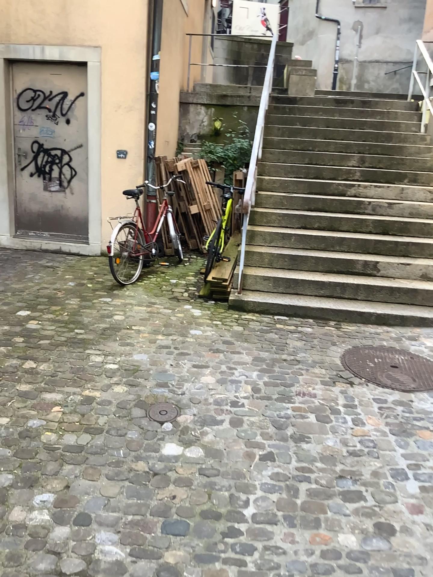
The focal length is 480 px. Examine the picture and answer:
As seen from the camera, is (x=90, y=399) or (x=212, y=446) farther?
(x=90, y=399)

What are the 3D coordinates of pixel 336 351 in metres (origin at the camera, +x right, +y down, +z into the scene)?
(0.92, 0.53, 3.67)

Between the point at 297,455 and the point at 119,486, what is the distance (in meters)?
0.88

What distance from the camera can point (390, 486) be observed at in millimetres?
2197

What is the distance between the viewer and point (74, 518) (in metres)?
1.95

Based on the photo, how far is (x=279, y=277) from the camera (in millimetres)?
4668

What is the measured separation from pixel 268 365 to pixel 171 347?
73 centimetres

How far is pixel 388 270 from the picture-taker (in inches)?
185

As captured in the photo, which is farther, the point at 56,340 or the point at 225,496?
the point at 56,340

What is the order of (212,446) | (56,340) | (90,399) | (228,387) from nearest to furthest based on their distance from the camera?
(212,446)
(90,399)
(228,387)
(56,340)

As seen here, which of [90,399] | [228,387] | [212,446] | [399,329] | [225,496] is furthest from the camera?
[399,329]

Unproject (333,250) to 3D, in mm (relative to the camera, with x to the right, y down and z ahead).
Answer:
(1223, -331, 4961)

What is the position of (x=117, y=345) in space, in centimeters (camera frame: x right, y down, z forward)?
(-72, 46, 352)

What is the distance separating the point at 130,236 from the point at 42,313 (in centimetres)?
127

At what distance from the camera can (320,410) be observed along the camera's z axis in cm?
281

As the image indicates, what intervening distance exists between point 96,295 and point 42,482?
2.54m

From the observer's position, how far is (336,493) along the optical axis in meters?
2.14

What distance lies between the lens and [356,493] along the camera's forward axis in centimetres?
214

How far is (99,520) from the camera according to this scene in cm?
194

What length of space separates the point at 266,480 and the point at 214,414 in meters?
0.58

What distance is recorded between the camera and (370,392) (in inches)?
121

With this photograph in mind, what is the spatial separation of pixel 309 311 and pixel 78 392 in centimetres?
229

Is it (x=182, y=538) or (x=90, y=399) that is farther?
(x=90, y=399)
